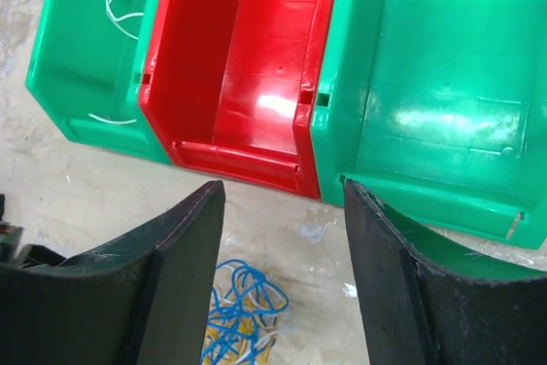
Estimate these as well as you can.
Q1. Someone sharing the camera's viewpoint is told to glance toward the adjoining green bin seen at column 451, row 103. With 12 o'clock straight ahead, should they glance nearer 9 o'clock or 3 o'clock?
A) 9 o'clock B) 3 o'clock
A1. B

Q2. If the adjoining green bin seen at column 451, row 103 must leave the photo by the nearest side, which way does it travel, left or right?
A) left B) right
A2. B

